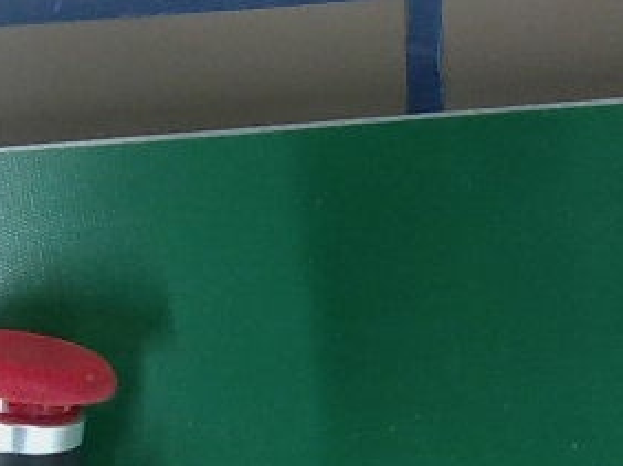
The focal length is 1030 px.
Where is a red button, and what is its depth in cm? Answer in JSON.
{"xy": [25, 376], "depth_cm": 20.3}
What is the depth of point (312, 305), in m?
0.226
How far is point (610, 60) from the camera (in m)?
0.280
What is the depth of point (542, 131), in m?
0.218
